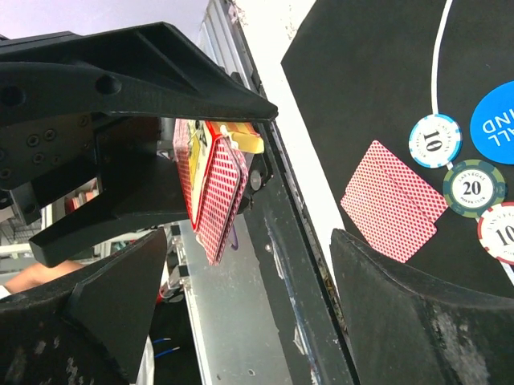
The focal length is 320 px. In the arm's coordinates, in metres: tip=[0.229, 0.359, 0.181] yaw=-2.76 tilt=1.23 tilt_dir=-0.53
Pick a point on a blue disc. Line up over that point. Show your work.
Blue disc: pixel (493, 115)
Spot straight below the gripper: (446, 214)
Offset right in the image ≈ 0.034 m
Offset up in the image ≈ 0.065 m
Image right, in the arm's axes = (cos(yaw), sin(yaw)) = (cos(-2.76), sin(-2.76)) = (-0.928, -0.372)
Image up, in the arm's axes = (-sin(yaw), cos(yaw)) = (0.372, -0.928)
Move = offset right · image right + offset up · image up = 0.034 · (-0.928, -0.372) + 0.065 · (0.372, -0.928) = (-0.007, -0.073) m
Target = tip + move = (0.229, 0.359) + (-0.007, -0.073) = (0.222, 0.286) m
Distance to move = √((-0.007)² + (-0.073)²) = 0.073 m
Lined up to begin with (within 0.02 m)? 0.073 ≥ 0.02, so no
